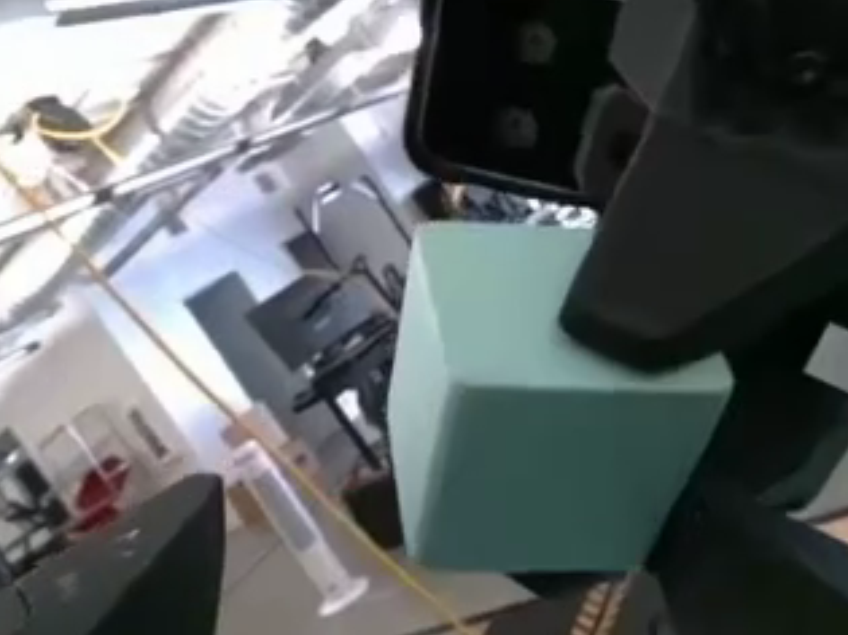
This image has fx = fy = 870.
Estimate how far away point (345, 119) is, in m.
5.415
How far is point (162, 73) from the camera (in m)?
4.648
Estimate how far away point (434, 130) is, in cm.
18.6
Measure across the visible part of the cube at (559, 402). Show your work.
Actual size ≈ 4.1 cm
Edge pixels: (559, 227), (559, 571)
Apparent size = 571 − 227 = 344 px
